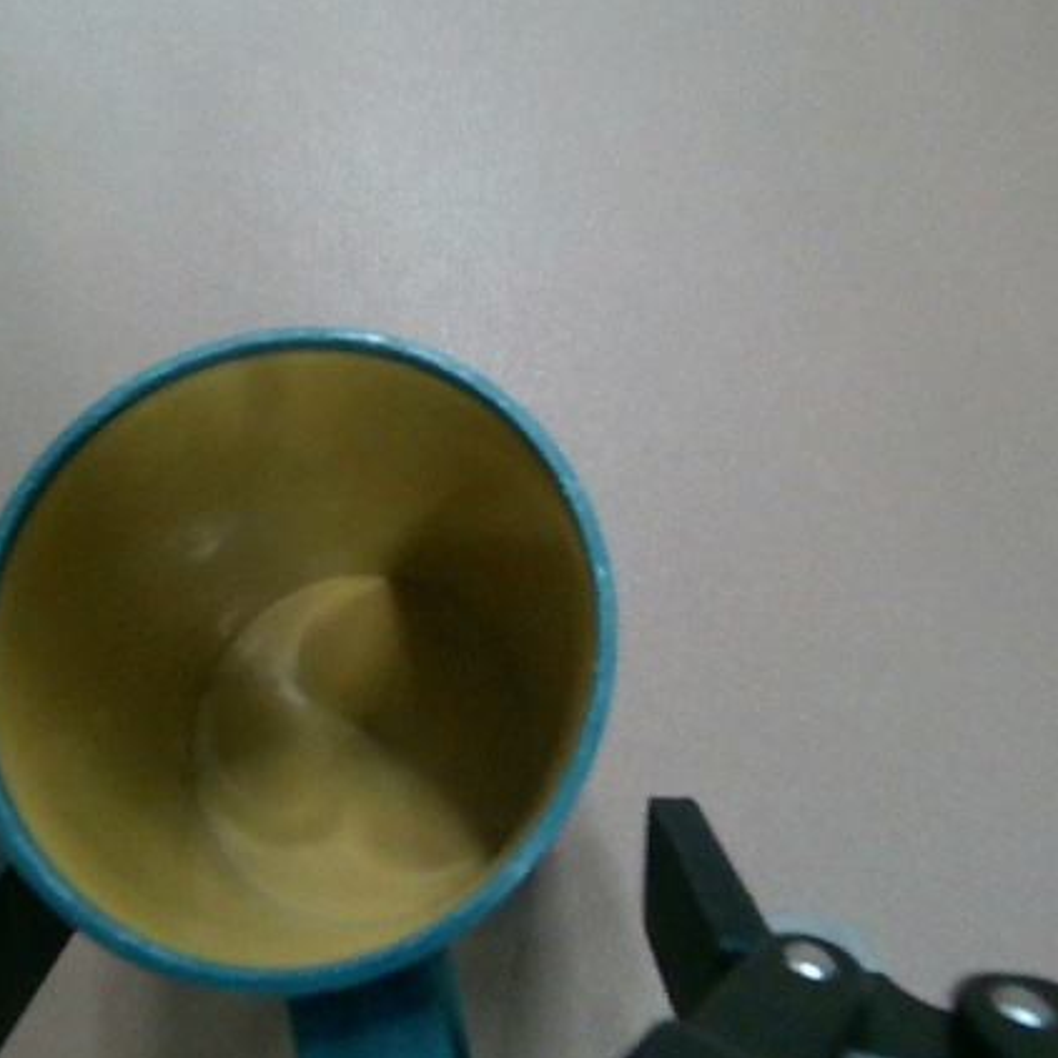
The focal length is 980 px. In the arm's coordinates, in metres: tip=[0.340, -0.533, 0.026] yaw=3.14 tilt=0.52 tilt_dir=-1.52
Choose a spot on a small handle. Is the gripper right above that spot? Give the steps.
Small handle: pixel (394, 1024)
Going straight down, the gripper lands at: (380, 860)
Error right in the picture ≈ 0.009 m
Error up in the picture ≈ -0.023 m
Picture right, in the arm's axes = (cos(yaw), sin(yaw)) = (cos(3.14), sin(3.14)) = (-1.000, 0.002)
Picture up, in the arm's axes = (-sin(yaw), cos(yaw)) = (-0.002, -1.000)
Move = error right · picture right + error up · picture up = 0.009 · (-1.000, 0.002) + (-0.023) · (-0.002, -1.000) = (-0.009, 0.023) m
Goal = tip + move = (0.340, -0.533) + (-0.009, 0.023) = (0.331, -0.510) m
Distance to move = √((-0.009)² + 0.023²) = 0.025 m
Lined up (within 0.02 m)? 0.025 ≥ 0.02, so no
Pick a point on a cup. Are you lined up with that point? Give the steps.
Cup: pixel (287, 658)
Going straight down, the gripper lands at: (380, 860)
Error right in the picture ≈ -0.020 m
Error up in the picture ≈ 0.041 m
Picture right, in the arm's axes = (cos(yaw), sin(yaw)) = (cos(3.14), sin(3.14)) = (-1.000, 0.002)
Picture up, in the arm's axes = (-sin(yaw), cos(yaw)) = (-0.002, -1.000)
Move = error right · picture right + error up · picture up = -0.020 · (-1.000, 0.002) + 0.041 · (-0.002, -1.000) = (0.020, -0.041) m
Goal = tip + move = (0.340, -0.533) + (0.020, -0.041) = (0.360, -0.574) m
Distance to move = √(0.020² + (-0.041)²) = 0.046 m
Lined up (within 0.02 m)? 0.046 ≥ 0.02, so no
